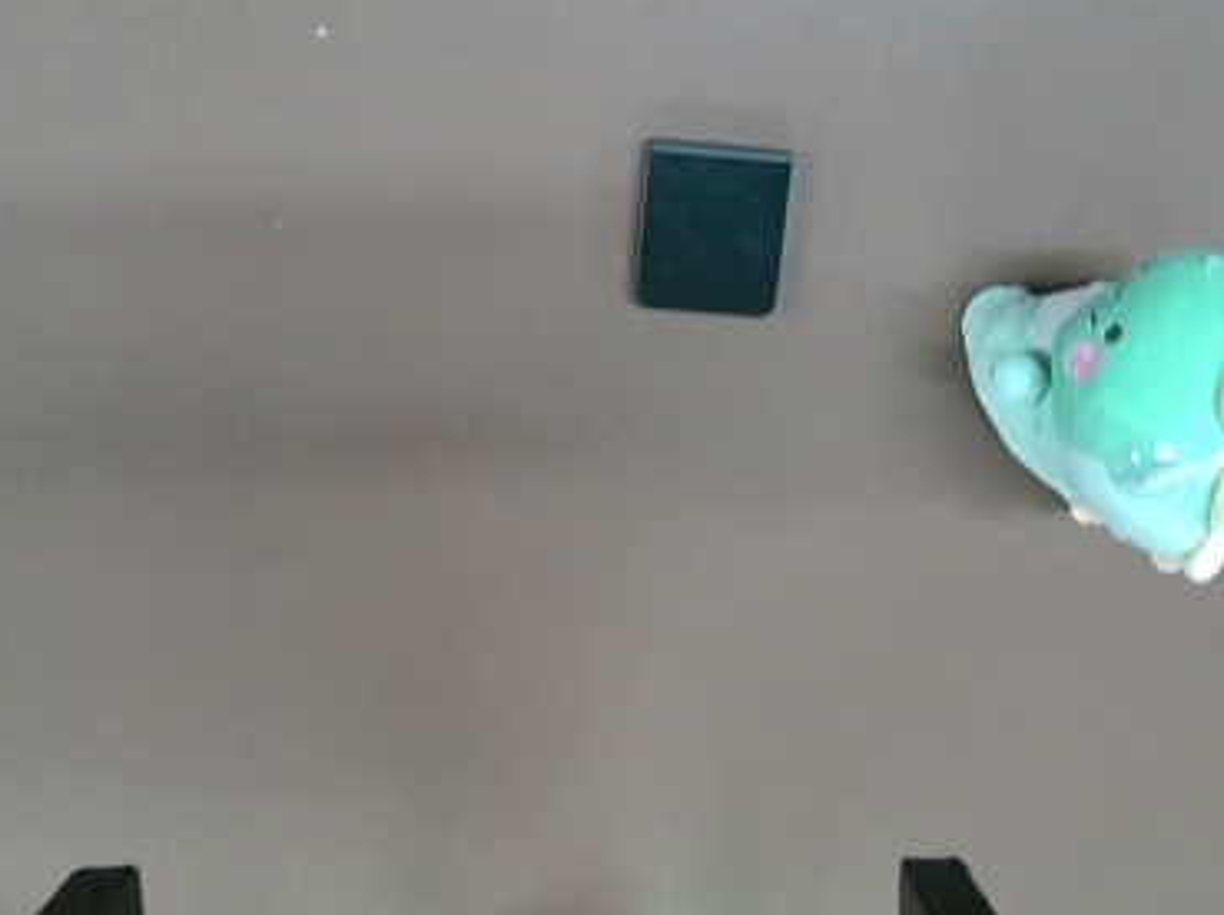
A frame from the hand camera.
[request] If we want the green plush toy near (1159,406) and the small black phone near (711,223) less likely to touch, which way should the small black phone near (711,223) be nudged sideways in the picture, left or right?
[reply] left
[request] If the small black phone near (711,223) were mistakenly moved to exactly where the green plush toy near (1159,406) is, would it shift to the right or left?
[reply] right
